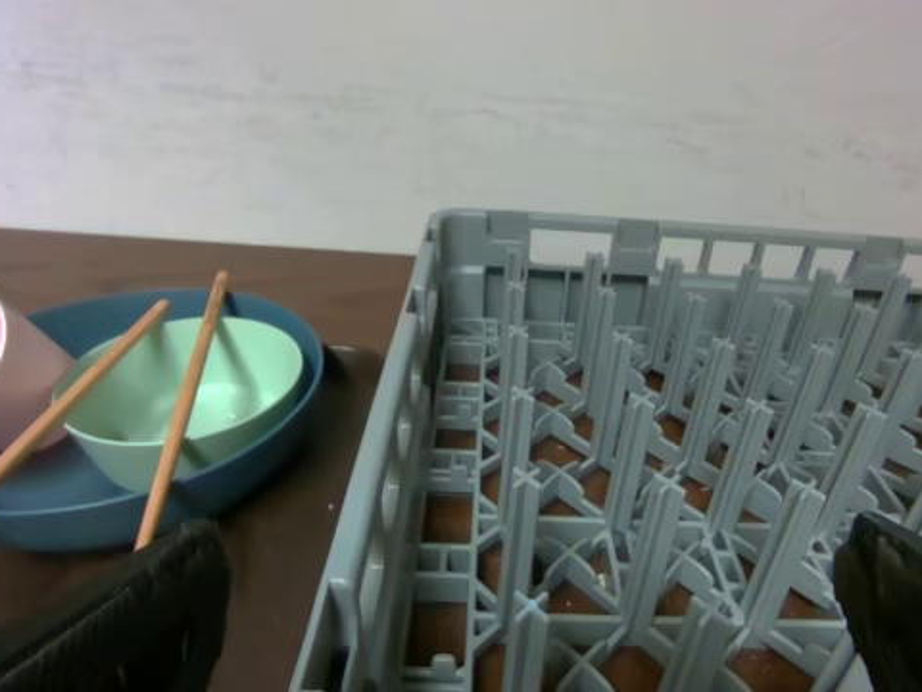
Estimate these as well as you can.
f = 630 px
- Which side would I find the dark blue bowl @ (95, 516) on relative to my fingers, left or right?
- left
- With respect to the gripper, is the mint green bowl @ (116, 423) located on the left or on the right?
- left
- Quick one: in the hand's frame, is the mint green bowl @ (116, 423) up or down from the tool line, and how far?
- down 110mm
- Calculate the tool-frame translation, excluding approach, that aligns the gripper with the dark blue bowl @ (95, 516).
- left 177mm and down 100mm
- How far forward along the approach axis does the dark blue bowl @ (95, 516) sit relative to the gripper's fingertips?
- about 129mm
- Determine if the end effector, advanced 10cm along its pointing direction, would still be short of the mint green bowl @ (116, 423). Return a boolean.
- true
